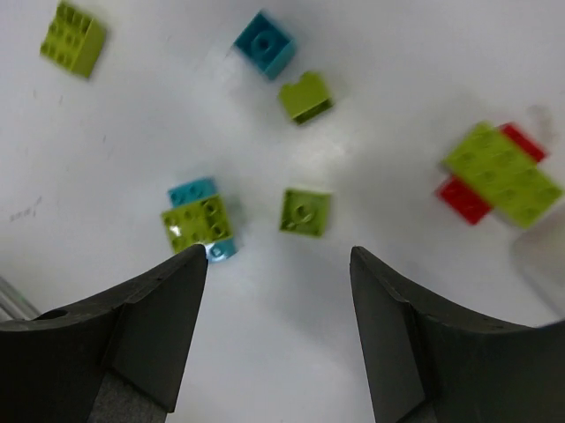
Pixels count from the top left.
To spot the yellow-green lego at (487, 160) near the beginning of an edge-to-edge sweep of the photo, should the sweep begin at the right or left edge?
right
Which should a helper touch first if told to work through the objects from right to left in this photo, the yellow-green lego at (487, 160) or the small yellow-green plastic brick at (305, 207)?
the yellow-green lego
